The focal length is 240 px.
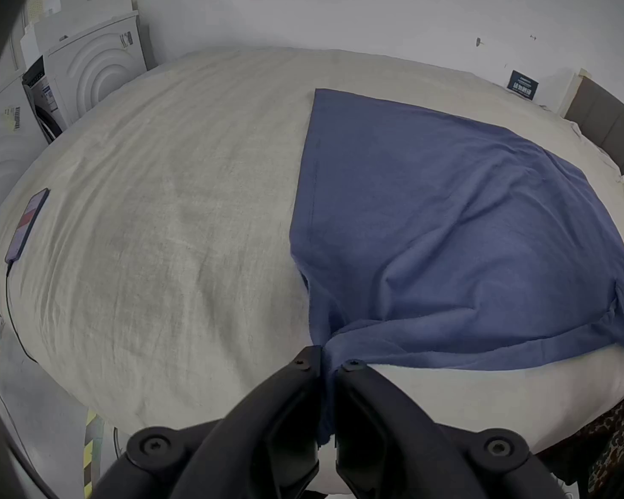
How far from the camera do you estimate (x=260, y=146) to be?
301 mm

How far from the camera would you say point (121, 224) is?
9.13 inches

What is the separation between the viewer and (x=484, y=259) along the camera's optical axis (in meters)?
0.21

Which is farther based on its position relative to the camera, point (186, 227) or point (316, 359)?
point (186, 227)

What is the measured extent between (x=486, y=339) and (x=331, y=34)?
1.16 m

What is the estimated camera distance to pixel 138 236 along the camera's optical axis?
223 millimetres

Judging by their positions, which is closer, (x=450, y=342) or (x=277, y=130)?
(x=450, y=342)

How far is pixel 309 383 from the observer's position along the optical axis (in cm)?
8.0

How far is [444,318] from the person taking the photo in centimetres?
17.2

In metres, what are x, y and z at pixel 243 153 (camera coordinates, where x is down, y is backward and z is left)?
(-0.126, -0.294, 0.091)

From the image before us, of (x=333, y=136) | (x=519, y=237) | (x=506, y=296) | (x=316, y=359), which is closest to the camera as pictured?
(x=316, y=359)

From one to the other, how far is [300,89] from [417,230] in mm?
376

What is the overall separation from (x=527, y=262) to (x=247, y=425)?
12.35 inches

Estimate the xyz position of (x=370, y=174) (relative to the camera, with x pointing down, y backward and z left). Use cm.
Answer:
(-8.9, -27.2, -6.9)

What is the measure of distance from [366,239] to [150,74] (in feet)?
3.44

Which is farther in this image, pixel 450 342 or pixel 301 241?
pixel 301 241

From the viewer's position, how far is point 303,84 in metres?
0.43

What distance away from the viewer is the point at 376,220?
0.23 meters

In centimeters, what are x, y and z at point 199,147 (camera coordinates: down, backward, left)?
(-14.5, -30.5, 16.4)

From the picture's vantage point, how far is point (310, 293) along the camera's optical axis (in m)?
0.19

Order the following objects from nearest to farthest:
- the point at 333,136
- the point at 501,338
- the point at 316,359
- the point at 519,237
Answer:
1. the point at 316,359
2. the point at 501,338
3. the point at 519,237
4. the point at 333,136

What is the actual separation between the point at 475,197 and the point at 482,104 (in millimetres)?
459

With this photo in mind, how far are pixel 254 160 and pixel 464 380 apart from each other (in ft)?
1.06
